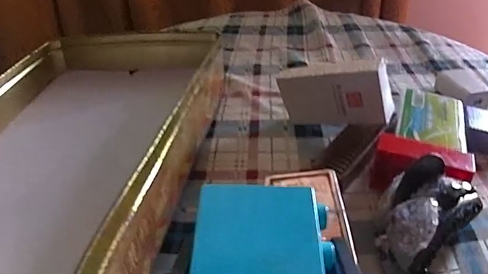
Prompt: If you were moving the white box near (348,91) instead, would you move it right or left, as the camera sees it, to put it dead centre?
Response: left

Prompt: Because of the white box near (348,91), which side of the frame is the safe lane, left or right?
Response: left

